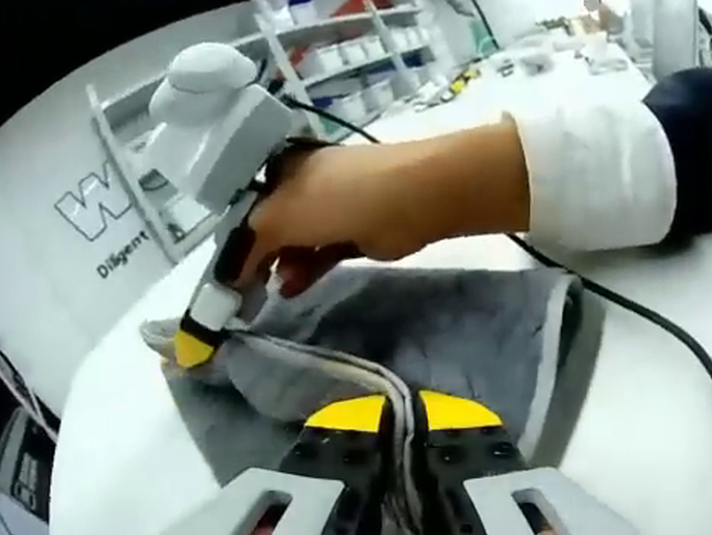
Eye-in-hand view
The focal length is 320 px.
What's the depth of point (148, 275) in this frame?
(A) 1.35 meters (B) 2.24 meters
Answer:
B
How far off is point (182, 28) from whoever took this picture?
(A) 2.16 meters (B) 4.52 meters
Answer:
A
Give me the range from the camera to point (440, 103).
(A) 0.48 meters (B) 0.11 meters (C) 1.03 meters (D) 0.23 meters
Answer:
C
Which sits in front relative to the camera, point (631, 280) or point (569, 421)?
(A) point (631, 280) (B) point (569, 421)
Answer:
B
Distance from camera to point (300, 97): does it exceed 5 meters?
(A) Yes (B) No
Answer:
B
How far back from the lens is point (559, 25)?
(A) 1.11 meters (B) 2.37 meters (C) 0.52 meters
Answer:
B
